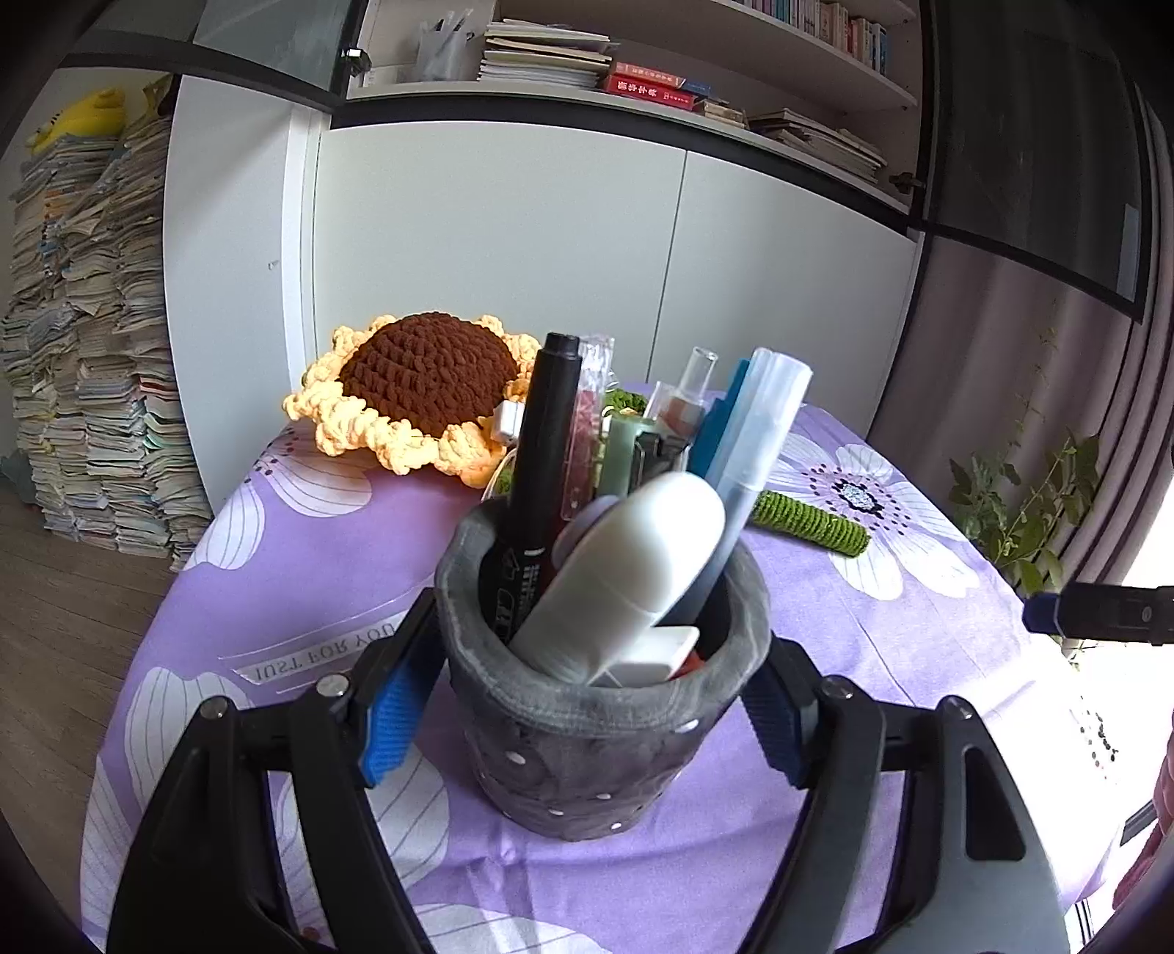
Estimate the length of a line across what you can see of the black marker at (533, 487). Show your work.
True size: about 1.1 cm
Opposite edges: (512, 482), (561, 494)
Size in the image = sqrt((561 - 512)^2 + (494 - 482)^2) = 50 px
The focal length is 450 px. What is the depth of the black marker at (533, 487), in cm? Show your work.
Depth = focal length * true size / size in the image = 450 * 1.1 / 50 = 9.9 cm
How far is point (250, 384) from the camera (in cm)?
50.4
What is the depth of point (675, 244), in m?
0.58
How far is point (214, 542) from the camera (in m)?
0.19
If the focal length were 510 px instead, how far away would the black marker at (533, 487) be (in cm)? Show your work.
Depth = focal length * true size / size in the image = 510 * 1.1 / 50 = 11.2 cm
